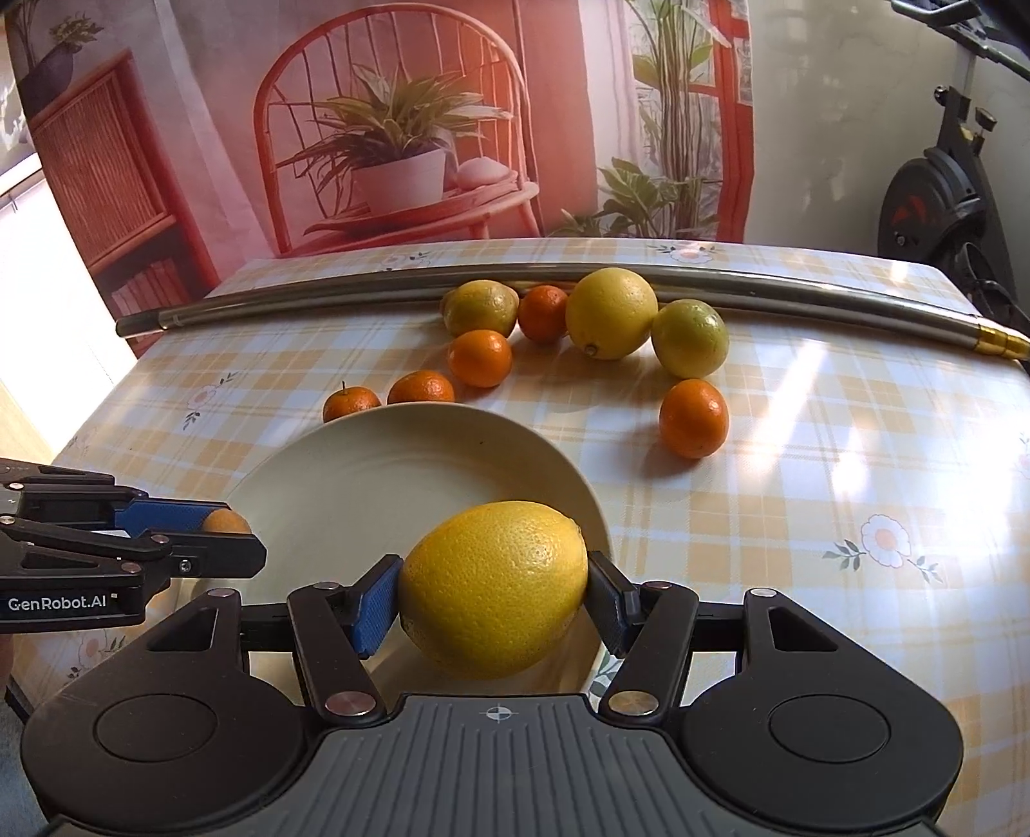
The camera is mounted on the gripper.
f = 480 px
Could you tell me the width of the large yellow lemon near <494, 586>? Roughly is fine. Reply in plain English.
Probably around 48 mm.
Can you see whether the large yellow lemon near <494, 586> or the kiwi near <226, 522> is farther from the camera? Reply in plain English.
It's the kiwi.
